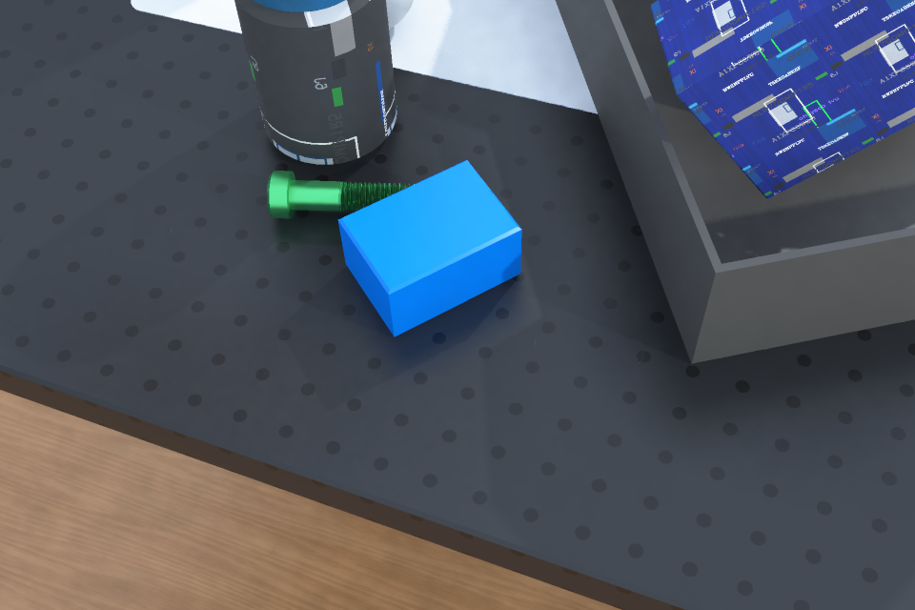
Operator: If you stretched a string from the block near (431, 247) straight to the bolt near (321, 194), how long would it be?
Robot: 8.0 cm
Operator: How far away does the block near (431, 247) sit from the point where this was shot?
Robot: 56.1 cm
Operator: Depth comparison between the bolt near (321, 194) and the spot at pixel (885, 37): which is farther?
Robot: the bolt near (321, 194)
Operator: Estimate how far from the lens the spot at pixel (639, 106) is.
Robot: 57.3 cm
Operator: What distance separates the spot at pixel (895, 50) from the camera?
Robot: 49.4 cm
Operator: I'm trying to tell which is farther from the camera, the spot at pixel (204, 516) or the spot at pixel (664, 2).
Robot: the spot at pixel (204, 516)
